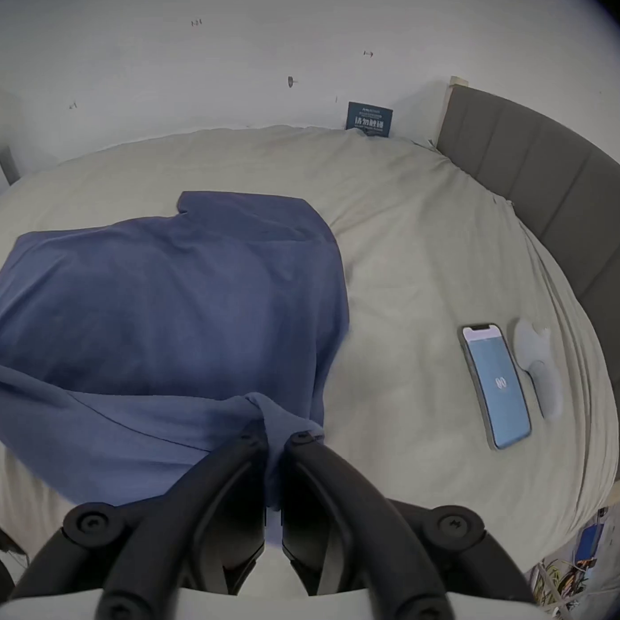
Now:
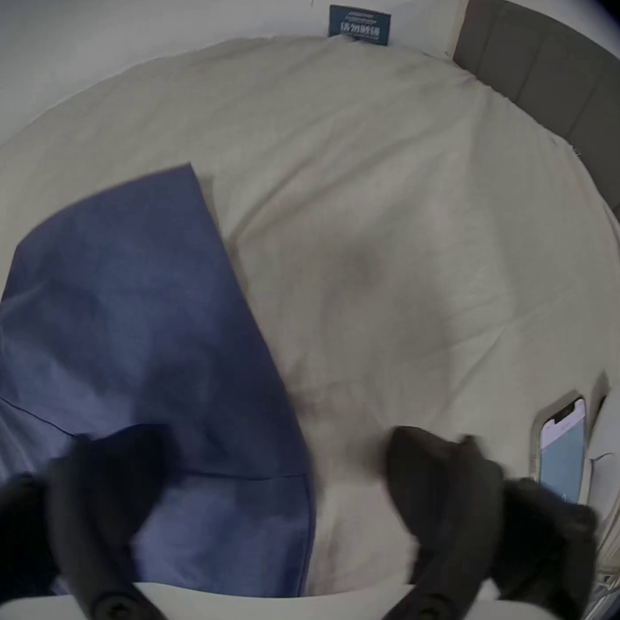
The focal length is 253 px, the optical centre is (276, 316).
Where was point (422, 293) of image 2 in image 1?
[388, 267]
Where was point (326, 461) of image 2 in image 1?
[357, 318]
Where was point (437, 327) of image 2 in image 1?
[395, 278]
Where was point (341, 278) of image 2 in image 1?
[355, 260]
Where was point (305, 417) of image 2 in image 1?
[347, 302]
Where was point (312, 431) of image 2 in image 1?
[350, 307]
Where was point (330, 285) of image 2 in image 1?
[351, 262]
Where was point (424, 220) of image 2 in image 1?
[389, 243]
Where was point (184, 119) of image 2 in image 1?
[269, 186]
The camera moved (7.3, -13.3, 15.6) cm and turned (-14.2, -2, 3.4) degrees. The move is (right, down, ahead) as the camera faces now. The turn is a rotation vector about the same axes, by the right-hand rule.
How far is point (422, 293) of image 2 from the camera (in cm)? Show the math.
In image 1: (388, 267)
Lens distortion: too large to triangulate
Depth ≈ 11.8 cm
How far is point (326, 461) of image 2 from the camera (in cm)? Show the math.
In image 1: (357, 318)
Lens distortion: too large to triangulate
Depth ≈ 9.9 cm
